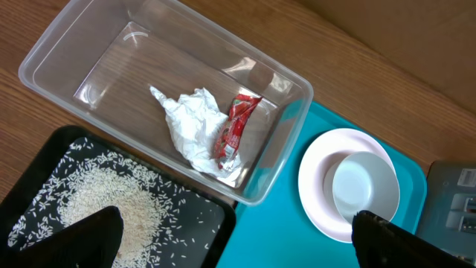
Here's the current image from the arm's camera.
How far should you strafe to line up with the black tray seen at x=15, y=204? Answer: Left: 29.3 cm.
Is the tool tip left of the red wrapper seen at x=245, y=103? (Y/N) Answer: Y.
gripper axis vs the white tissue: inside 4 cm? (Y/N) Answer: N.
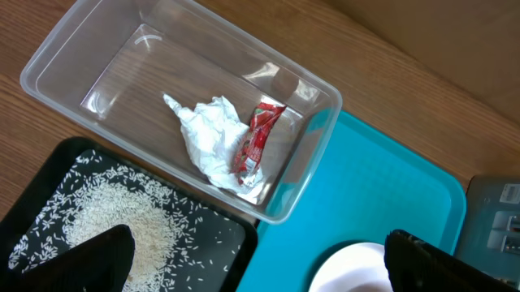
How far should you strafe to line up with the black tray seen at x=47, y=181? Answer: Left: 26.6 cm.
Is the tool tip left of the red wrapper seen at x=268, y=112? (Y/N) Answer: Y.
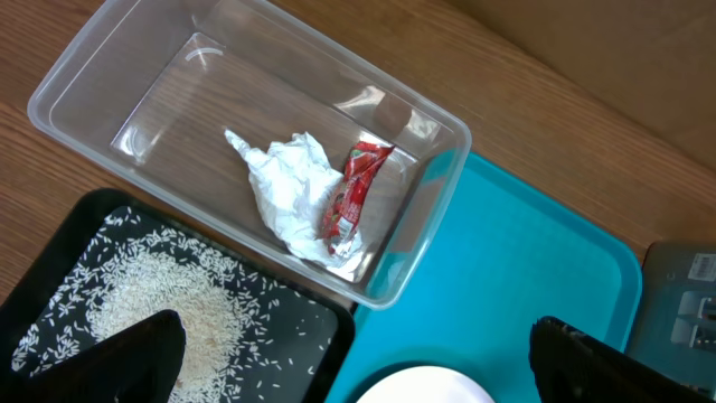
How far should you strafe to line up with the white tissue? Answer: Left: 6.2 cm.
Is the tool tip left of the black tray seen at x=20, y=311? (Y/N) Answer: N.
